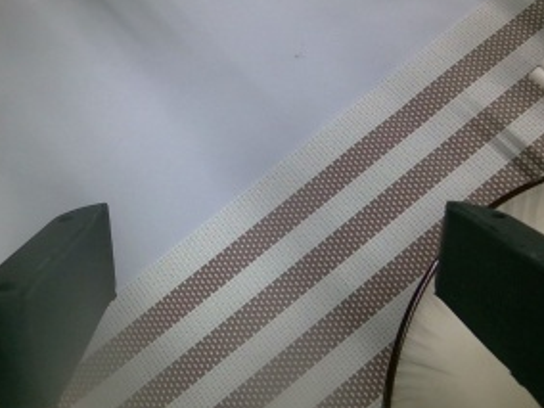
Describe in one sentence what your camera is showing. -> The camera looks down between two dark, parted gripper fingers at a brown and white striped woven mat on a pale surface, with a cream, dark-rimmed round item partly in view at the lower right.
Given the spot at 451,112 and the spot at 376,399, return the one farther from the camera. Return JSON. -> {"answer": "spot at 451,112"}
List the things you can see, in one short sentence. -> I can see a striped brown and white woven mat, a plain pale surface, part of a cream round item with a dark rim, and two dark gripper fingers.
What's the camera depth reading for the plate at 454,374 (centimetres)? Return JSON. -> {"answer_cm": 15.0}
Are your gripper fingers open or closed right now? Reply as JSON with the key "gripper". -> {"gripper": "open"}
